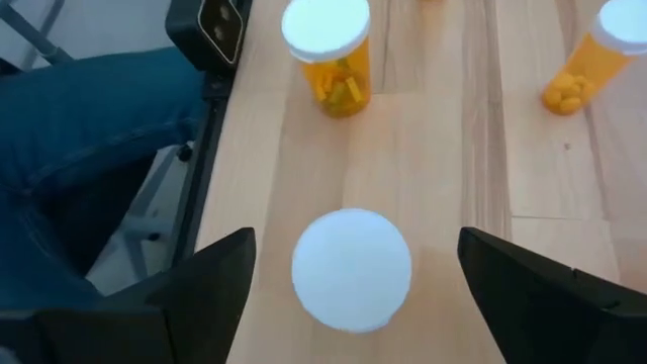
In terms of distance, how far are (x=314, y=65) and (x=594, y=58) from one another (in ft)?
0.428

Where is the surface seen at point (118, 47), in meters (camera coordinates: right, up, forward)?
(-0.967, 0.641, 1.518)

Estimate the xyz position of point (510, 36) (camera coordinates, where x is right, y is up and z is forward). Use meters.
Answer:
(0.121, 0.097, 0.213)

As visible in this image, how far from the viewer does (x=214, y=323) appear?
0.252 feet

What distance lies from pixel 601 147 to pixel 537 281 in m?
0.157

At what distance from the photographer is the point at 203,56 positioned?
0.223 metres

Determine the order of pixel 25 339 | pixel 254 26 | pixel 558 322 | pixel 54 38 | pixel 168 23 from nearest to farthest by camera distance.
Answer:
pixel 25 339 → pixel 558 322 → pixel 168 23 → pixel 254 26 → pixel 54 38

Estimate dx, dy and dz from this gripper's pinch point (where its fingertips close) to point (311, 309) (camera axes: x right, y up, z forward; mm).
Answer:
(-15, -27, 9)

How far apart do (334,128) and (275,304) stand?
115 millimetres

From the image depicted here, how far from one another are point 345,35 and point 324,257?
0.105 m

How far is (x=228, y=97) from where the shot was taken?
24.2 cm

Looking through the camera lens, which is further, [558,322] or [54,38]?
[54,38]

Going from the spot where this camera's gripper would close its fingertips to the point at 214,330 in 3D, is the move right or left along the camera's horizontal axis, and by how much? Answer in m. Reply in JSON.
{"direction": "left", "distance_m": 0.037}

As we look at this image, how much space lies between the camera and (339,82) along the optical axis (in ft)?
0.605

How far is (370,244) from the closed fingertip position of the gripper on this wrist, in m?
0.016

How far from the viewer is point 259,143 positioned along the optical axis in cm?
22.4

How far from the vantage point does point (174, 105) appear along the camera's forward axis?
0.542 m

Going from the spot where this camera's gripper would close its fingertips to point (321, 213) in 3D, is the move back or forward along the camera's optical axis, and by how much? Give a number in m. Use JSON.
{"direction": "forward", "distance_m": 0.090}

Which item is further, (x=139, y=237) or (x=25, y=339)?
(x=139, y=237)

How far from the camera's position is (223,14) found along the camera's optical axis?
0.743 feet

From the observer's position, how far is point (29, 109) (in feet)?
1.745

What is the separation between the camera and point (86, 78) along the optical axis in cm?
54.4

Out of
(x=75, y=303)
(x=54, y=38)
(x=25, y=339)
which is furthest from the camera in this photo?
(x=54, y=38)

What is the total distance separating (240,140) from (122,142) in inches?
17.35

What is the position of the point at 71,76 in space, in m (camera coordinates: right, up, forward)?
(-0.429, 0.182, 0.548)

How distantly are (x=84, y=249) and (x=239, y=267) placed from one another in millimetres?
667

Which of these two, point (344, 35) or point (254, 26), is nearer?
point (344, 35)
